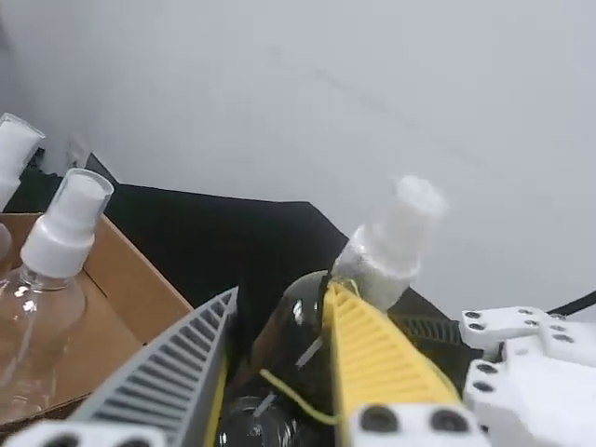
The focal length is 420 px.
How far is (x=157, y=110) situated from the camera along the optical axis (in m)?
1.06

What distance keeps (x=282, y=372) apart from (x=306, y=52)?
0.78 meters

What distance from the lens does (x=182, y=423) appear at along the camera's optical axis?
7.9cm

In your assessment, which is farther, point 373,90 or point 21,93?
point 21,93

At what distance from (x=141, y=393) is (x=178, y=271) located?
37.0 cm

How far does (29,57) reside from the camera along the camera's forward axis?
4.299 ft

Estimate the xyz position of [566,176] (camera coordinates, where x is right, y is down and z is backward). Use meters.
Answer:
(0.396, -0.059, -0.604)

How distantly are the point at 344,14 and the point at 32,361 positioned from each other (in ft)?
2.45

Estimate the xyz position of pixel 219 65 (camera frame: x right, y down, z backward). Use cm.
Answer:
(-15.4, -33.8, -94.2)

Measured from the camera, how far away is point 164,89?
1044 millimetres

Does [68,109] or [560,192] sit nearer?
[560,192]

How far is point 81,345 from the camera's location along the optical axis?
0.977 ft

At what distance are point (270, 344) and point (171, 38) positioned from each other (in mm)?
1033

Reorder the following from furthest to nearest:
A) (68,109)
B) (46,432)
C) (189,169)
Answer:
(68,109)
(189,169)
(46,432)

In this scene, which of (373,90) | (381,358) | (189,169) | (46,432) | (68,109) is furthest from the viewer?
(68,109)

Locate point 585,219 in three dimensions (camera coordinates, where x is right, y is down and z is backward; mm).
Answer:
(419, 2, -599)

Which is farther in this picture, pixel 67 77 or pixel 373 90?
pixel 67 77

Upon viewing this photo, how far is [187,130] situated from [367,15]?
1.606 ft

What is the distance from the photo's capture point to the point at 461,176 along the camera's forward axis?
68.0 centimetres

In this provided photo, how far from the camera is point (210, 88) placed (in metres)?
0.96

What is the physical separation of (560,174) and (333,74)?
1.346 feet

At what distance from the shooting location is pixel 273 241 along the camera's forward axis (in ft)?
2.06

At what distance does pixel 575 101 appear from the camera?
58.5 centimetres
